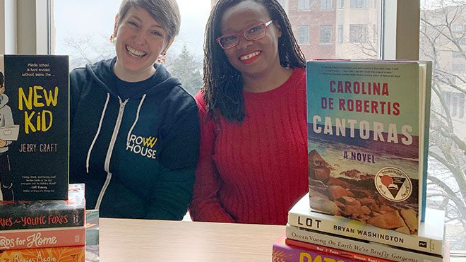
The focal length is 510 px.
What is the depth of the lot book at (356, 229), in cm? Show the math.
Edges: (292, 207), (444, 236)
Physical size ≈ 29.1 cm
Size in pixels = sqrt((444 - 292)^2 + (236 - 207)^2) = 155 px
Depth = focal length * physical size / size in pixels = 510 * 29.1 / 155 = 95.7 cm
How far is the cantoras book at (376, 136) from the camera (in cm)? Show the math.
Edges: (371, 60), (371, 226)
Physical size ≈ 30.8 cm
Size in pixels = 226 - 60 = 166 px
Depth = focal length * physical size / size in pixels = 510 * 30.8 / 166 = 94.6 cm
